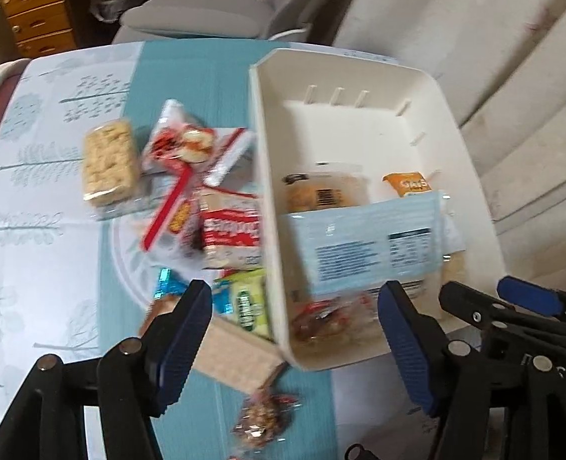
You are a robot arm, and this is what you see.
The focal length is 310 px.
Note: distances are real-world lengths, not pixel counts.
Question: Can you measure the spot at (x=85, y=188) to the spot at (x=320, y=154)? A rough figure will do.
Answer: Around 28 cm

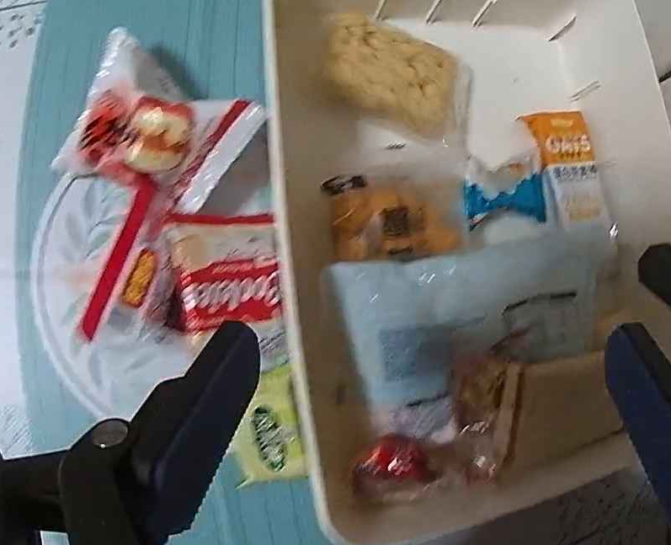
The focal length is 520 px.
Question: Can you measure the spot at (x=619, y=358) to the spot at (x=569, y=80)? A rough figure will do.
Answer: Around 33 cm

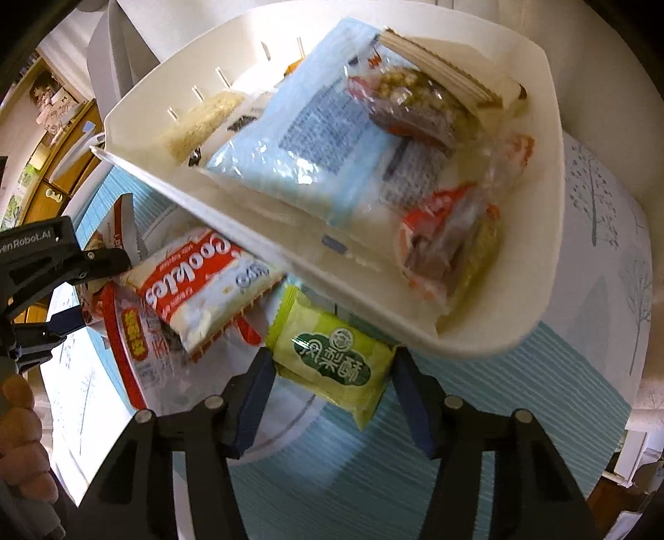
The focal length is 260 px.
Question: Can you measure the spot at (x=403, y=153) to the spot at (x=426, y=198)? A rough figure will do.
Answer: Around 2 cm

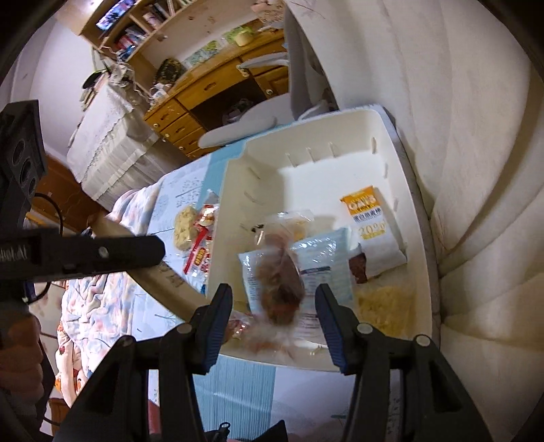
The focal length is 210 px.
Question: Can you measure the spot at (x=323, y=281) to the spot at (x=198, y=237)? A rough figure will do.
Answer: Around 24 cm

